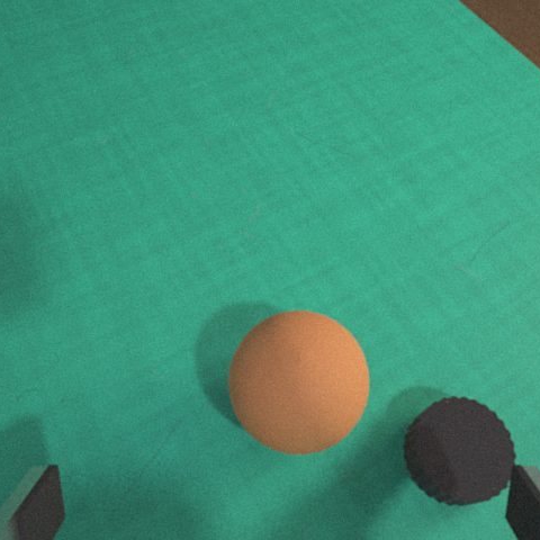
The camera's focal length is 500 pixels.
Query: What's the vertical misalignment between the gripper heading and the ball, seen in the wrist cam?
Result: up: 2.0 centimetres
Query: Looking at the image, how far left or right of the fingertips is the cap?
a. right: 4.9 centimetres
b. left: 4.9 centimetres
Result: a
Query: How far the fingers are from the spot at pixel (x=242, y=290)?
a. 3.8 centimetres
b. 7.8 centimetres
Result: b
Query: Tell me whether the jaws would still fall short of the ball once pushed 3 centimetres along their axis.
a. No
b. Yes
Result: a
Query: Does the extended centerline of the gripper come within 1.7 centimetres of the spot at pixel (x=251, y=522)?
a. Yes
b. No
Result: b
